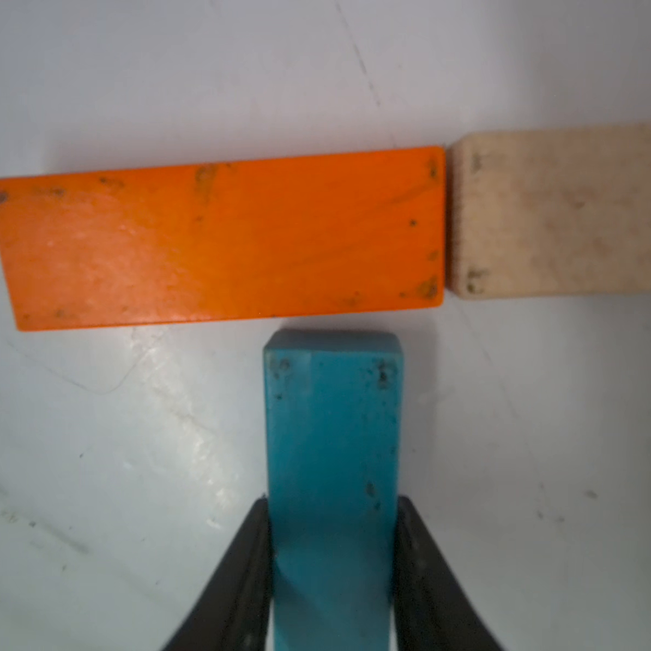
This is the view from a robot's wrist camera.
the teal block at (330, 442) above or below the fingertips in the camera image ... Above.
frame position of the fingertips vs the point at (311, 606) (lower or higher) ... Higher.
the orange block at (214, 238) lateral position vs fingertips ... Left: 2 centimeters.
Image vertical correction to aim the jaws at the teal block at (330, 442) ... Up.
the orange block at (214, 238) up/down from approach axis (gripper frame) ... Up: 7 centimeters.
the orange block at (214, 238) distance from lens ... 7 centimeters.
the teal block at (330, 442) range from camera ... 7 centimeters.
